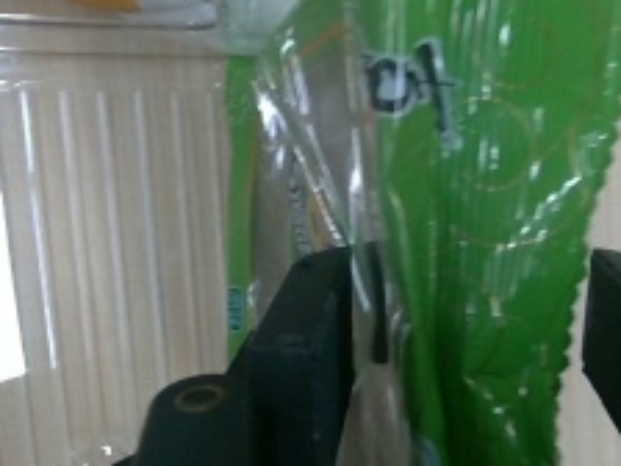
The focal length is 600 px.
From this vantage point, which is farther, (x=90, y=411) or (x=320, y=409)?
(x=90, y=411)

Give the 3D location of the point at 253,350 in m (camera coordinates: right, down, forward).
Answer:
(-0.006, 0.013, 0.070)

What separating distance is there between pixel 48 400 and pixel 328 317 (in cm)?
15.8

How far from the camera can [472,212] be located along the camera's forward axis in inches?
2.45

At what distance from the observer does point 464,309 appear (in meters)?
0.062

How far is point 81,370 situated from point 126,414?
0.065 feet

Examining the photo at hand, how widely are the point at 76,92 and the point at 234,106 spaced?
4.6 cm

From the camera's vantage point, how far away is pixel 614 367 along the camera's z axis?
83 mm

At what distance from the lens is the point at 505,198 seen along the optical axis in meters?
0.061

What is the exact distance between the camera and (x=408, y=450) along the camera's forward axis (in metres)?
0.064

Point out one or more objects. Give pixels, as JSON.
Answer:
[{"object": "clear tray", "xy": [40, 203]}]

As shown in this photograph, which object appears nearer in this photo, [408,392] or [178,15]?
[408,392]

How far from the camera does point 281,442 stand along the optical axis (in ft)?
0.236

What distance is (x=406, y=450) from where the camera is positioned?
0.065 meters

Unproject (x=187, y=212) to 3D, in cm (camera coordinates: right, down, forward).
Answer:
(-3.8, -0.6, 20.3)

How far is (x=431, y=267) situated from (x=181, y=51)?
0.156 metres

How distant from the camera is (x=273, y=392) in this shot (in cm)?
7.1
